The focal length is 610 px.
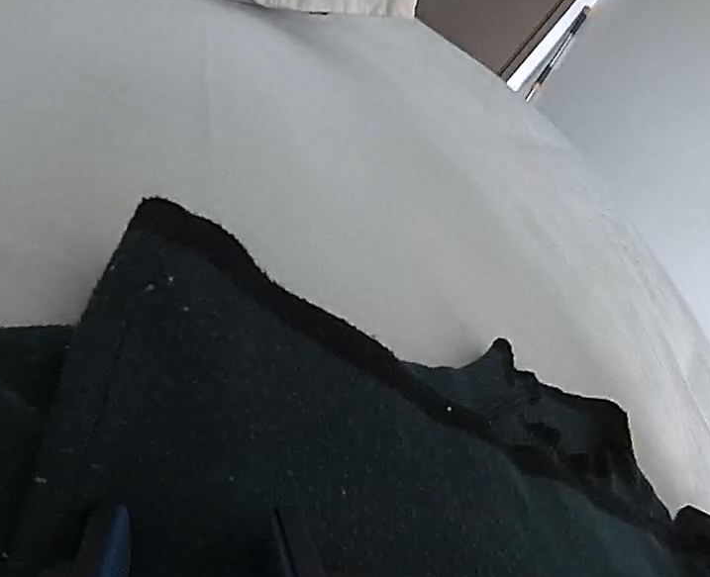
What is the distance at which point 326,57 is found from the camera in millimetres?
478

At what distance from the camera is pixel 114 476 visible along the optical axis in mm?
111

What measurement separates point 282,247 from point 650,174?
6.665 feet

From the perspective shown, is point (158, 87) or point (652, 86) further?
point (652, 86)

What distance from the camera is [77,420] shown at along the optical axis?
0.114m

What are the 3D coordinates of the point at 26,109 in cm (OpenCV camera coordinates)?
(-11.9, -7.2, 19.8)

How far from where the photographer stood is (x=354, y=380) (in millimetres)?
182

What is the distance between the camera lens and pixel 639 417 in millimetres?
405

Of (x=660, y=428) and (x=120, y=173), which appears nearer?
(x=120, y=173)

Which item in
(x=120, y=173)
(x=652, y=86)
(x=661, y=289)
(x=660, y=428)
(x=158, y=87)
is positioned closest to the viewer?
(x=120, y=173)

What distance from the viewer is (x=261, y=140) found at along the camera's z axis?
0.974ft

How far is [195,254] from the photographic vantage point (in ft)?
0.549

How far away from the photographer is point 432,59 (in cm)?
81.4

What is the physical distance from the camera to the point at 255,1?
438 millimetres

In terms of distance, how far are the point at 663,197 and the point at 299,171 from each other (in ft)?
6.229

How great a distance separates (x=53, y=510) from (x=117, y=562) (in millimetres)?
19

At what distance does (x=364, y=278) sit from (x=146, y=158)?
0.104 meters

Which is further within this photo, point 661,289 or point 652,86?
point 652,86

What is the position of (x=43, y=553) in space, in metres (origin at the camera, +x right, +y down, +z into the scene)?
(-0.055, 0.048, 0.092)

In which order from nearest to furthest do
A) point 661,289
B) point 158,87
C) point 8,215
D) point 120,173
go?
point 8,215
point 120,173
point 158,87
point 661,289

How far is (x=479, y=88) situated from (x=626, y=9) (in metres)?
1.901

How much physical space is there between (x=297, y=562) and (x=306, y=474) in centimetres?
4.9

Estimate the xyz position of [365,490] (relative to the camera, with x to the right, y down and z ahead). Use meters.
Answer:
(0.004, 0.053, 0.155)
